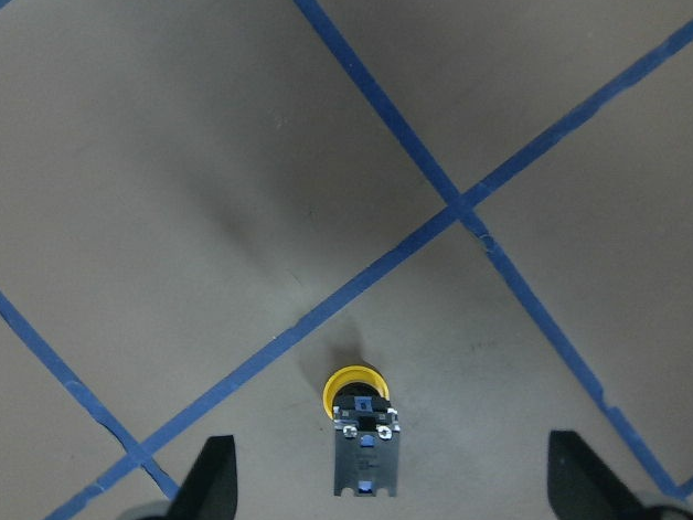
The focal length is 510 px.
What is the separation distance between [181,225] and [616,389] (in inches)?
10.90

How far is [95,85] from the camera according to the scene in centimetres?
27.1

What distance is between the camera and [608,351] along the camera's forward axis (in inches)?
12.19

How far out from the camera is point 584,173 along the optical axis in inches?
11.55

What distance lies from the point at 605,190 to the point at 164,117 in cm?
25.1

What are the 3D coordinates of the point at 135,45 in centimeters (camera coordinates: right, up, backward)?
(-11.1, 11.3, -27.0)

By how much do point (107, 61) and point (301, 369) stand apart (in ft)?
0.651

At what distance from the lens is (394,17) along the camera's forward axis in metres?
0.276

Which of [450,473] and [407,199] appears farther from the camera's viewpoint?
[450,473]

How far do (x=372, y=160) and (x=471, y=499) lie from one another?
21.6 centimetres

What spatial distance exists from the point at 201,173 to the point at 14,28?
0.392 feet

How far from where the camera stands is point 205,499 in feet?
0.379

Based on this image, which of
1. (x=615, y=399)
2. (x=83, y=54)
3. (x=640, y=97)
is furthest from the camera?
(x=615, y=399)

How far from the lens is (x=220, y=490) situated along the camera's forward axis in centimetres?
12.9

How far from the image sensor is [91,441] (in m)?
0.299

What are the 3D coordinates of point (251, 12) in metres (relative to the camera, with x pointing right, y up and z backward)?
(-0.051, 0.131, -0.271)

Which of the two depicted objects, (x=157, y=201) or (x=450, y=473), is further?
(x=450, y=473)

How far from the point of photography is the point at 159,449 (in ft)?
0.990

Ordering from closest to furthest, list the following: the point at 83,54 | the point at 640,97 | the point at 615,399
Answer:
the point at 83,54 → the point at 640,97 → the point at 615,399

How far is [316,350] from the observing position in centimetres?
29.9

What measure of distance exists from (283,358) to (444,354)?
3.75 inches

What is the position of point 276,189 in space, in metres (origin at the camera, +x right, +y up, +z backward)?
(-0.039, 0.039, -0.285)

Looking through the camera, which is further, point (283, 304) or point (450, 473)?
point (450, 473)
